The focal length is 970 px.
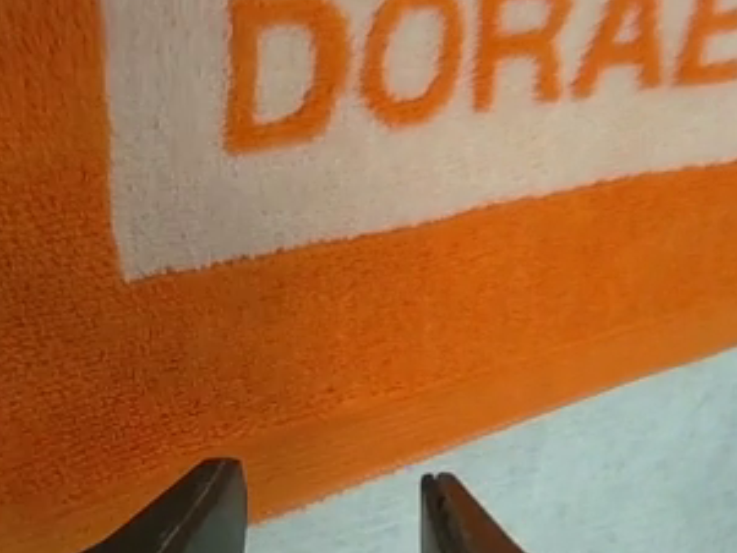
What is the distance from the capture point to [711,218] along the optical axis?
0.24m

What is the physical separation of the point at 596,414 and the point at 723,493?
7.7 centimetres

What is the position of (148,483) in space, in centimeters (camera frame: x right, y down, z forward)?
(-4.3, 4.1, 18.6)

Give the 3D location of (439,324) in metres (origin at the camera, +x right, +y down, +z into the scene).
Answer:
(0.016, 0.011, 0.213)

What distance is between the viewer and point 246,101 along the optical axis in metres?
0.17

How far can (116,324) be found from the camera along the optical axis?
0.17m

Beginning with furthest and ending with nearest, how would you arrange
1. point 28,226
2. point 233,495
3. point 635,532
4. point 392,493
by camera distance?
point 635,532 → point 392,493 → point 28,226 → point 233,495

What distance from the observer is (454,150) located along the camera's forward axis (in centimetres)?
19.7

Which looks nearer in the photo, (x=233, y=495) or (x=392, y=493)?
(x=233, y=495)

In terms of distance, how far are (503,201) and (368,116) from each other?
0.04m

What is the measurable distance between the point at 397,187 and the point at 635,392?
0.378 feet

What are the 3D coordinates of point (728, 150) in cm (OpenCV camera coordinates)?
(8.8, -3.1, 24.0)

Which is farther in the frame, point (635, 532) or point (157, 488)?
point (635, 532)

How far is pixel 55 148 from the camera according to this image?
15.6cm

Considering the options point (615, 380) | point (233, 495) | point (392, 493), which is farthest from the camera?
point (615, 380)

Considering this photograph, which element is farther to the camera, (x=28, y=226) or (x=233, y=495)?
(x=28, y=226)

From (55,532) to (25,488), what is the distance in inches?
0.47

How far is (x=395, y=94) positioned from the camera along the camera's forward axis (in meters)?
0.18

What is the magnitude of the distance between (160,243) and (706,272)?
0.15 meters

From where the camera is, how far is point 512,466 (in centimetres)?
25.3

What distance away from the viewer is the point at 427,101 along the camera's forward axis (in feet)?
0.62

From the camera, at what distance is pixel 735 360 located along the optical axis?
0.29 meters

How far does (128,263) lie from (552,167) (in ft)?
0.31
